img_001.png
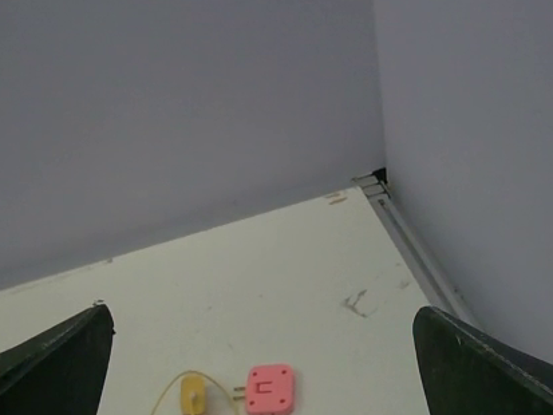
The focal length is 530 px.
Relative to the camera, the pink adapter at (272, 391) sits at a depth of 59.4 centimetres.
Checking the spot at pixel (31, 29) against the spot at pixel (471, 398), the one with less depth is the spot at pixel (471, 398).
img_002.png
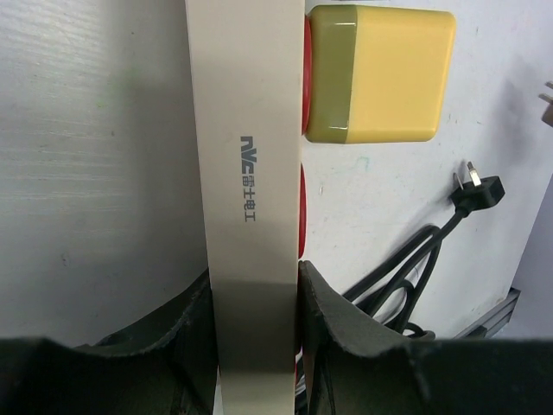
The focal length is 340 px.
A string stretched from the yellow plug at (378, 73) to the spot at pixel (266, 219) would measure 5.6 centimetres.
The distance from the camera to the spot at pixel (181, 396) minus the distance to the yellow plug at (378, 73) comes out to -3.0 centimetres.
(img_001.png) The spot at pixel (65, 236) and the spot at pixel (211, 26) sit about 42.7 centimetres from each other.
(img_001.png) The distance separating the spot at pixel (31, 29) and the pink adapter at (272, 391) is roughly 56.7 centimetres.
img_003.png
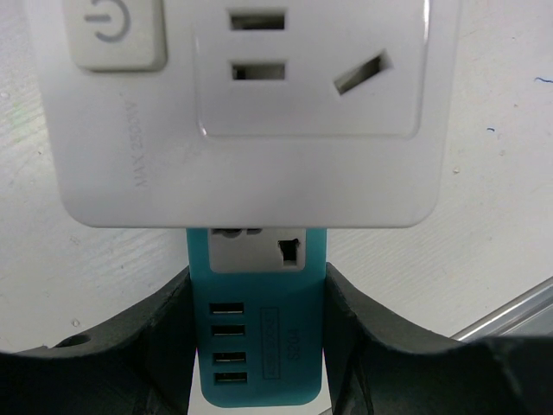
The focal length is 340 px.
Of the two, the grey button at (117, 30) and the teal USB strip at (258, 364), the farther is the teal USB strip.
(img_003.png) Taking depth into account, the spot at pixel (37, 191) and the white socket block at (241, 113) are 13.5 centimetres apart.
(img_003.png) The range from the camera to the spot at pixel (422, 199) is 8.0 centimetres.
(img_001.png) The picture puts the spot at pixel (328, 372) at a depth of 62.0 centimetres.
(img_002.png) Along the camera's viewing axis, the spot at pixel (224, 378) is 12.0 centimetres out.
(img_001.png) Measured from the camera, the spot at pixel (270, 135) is 87.5 centimetres away.
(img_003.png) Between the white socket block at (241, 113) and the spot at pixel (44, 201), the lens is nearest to the white socket block at (241, 113).
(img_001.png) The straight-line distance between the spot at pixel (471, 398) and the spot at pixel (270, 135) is 78.7 centimetres.
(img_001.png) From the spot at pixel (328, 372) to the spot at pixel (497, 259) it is 23.6 centimetres.
